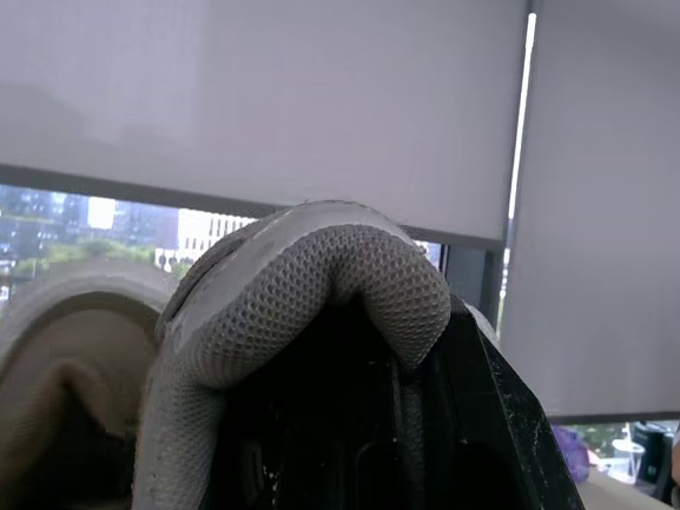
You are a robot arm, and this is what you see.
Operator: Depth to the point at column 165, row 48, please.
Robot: 842mm
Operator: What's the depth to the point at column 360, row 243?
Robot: 62mm
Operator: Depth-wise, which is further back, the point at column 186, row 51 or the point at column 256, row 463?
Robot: The point at column 186, row 51
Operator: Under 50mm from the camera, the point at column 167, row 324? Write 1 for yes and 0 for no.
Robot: 0
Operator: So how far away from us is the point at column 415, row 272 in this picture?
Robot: 64mm
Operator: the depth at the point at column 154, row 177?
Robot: 851mm
